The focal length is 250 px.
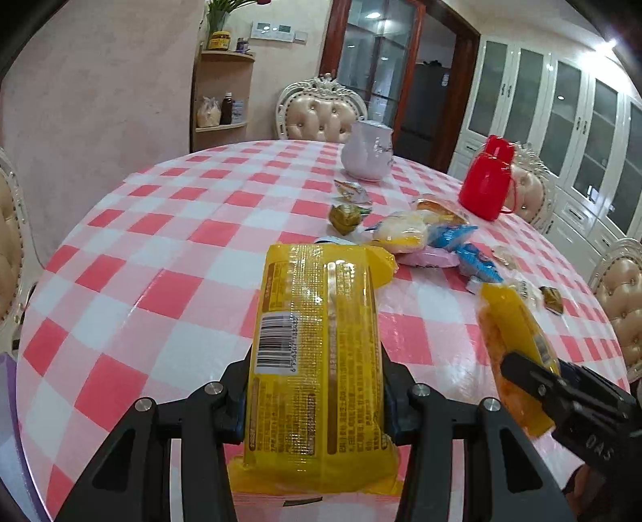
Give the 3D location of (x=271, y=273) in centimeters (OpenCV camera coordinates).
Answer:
(-2.1, 0.5, 10.5)

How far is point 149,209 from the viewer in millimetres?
335

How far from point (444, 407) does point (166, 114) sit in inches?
45.50

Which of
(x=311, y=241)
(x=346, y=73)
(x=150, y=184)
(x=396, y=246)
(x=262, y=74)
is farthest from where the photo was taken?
(x=346, y=73)

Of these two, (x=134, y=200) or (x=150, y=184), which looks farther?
(x=150, y=184)

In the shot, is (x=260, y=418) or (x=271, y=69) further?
(x=271, y=69)

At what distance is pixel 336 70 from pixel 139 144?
1.356 metres

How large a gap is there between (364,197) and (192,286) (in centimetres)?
33.8

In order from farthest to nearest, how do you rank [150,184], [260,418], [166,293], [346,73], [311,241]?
[346,73]
[150,184]
[311,241]
[166,293]
[260,418]

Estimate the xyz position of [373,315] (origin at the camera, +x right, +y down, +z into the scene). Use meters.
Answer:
(0.021, 0.021, 0.096)

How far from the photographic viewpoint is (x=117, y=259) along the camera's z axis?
230 mm

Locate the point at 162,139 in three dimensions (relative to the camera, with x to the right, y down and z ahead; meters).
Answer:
(-0.654, -0.521, 0.799)

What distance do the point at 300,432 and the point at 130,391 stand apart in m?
0.151

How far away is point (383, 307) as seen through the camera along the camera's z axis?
243 millimetres

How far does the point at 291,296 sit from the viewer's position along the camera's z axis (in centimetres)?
9.8

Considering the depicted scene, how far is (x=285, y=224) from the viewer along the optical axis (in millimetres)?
347

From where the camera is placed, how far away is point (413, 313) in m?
0.242

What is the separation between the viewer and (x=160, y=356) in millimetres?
156

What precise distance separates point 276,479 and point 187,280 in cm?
21.5

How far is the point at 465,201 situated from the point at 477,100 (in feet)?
7.563

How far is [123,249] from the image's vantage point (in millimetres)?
247

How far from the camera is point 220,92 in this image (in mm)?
1003
